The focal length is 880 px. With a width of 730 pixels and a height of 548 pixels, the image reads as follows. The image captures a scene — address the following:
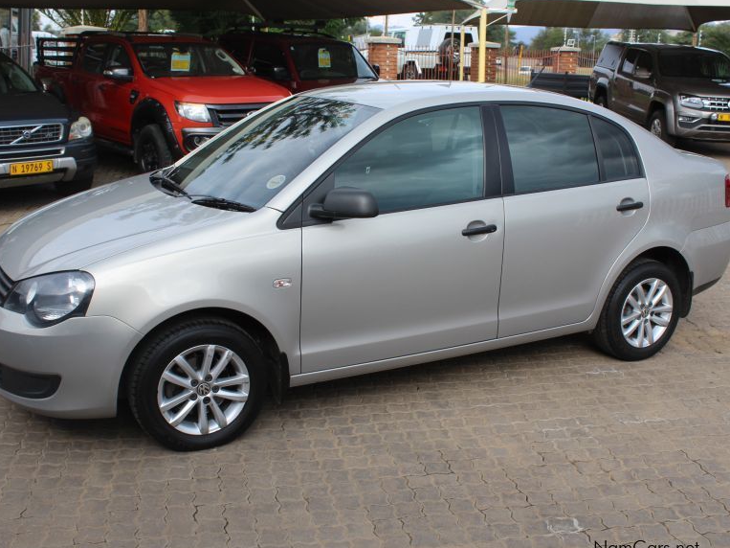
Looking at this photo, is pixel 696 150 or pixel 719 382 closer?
pixel 719 382

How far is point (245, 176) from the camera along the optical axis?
4.72 meters

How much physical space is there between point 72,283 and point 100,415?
0.63m

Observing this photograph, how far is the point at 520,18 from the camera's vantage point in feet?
63.0

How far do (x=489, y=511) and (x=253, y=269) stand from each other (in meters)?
1.53

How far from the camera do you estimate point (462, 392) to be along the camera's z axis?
16.5 ft

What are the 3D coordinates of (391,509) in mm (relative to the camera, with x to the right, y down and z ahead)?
(116, 1014, 3797)

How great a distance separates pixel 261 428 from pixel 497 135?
2.05m

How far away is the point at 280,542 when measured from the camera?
139 inches

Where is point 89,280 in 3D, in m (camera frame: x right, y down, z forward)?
(-1.23, 0.03, 3.91)

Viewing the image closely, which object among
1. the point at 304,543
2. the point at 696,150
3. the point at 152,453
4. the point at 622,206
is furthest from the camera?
the point at 696,150

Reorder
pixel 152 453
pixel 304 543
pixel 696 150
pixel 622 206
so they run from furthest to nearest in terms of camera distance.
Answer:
pixel 696 150 → pixel 622 206 → pixel 152 453 → pixel 304 543

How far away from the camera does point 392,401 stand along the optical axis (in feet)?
16.1

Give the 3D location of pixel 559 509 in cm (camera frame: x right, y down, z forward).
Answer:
(85, 102, 383)

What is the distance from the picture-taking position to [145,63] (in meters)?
11.6

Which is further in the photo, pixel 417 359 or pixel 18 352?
pixel 417 359

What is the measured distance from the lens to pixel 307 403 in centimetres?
485

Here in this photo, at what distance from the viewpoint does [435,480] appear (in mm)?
4041

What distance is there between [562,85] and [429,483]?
18.2 meters

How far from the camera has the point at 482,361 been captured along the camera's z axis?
5.52 meters

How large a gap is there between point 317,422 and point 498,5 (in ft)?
39.3

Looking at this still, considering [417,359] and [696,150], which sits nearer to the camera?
[417,359]

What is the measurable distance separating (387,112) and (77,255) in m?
1.74
